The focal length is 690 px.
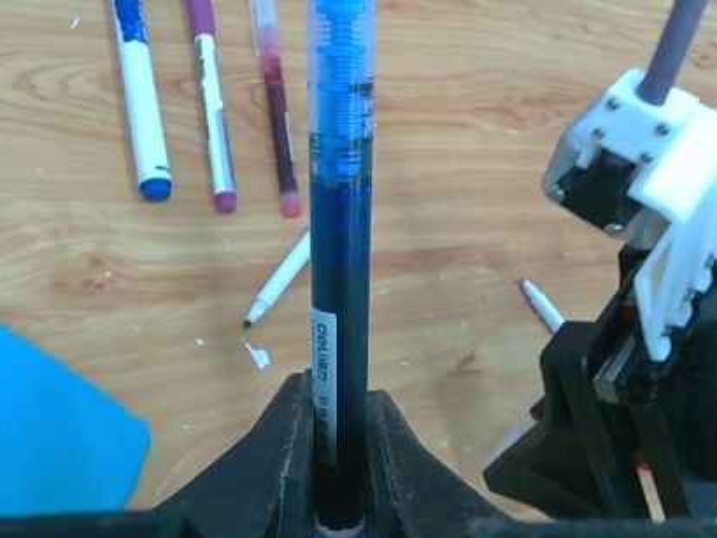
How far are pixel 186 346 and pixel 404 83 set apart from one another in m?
0.221

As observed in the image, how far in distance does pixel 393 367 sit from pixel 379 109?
0.519 ft

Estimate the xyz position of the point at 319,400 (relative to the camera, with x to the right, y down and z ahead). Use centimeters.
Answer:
(-0.7, 2.2, 11.6)

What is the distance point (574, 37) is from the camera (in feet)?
1.737

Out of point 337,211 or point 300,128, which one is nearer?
point 337,211

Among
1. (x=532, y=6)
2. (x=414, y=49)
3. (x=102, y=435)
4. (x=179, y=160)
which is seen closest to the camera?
(x=102, y=435)

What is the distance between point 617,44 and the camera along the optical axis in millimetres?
551

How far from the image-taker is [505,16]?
501 millimetres

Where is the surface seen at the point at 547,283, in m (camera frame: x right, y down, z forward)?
(0.115, 0.009, 0.421)

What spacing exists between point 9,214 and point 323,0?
250 mm

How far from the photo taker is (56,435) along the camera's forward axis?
24.6cm

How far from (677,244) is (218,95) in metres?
0.243

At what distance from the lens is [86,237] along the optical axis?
307 millimetres

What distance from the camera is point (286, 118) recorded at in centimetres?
37.1

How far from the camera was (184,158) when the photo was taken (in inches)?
13.57

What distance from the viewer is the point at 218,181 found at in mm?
337

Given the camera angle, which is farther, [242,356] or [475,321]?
[475,321]

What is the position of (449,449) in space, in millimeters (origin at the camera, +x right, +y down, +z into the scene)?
(47, 93, 347)

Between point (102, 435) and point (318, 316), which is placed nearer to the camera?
point (318, 316)

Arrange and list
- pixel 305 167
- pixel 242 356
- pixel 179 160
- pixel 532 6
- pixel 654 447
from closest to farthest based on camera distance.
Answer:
pixel 654 447
pixel 242 356
pixel 179 160
pixel 305 167
pixel 532 6

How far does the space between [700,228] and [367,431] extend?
13.6 cm

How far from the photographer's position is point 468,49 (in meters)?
0.470

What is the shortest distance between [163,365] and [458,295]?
0.555 feet
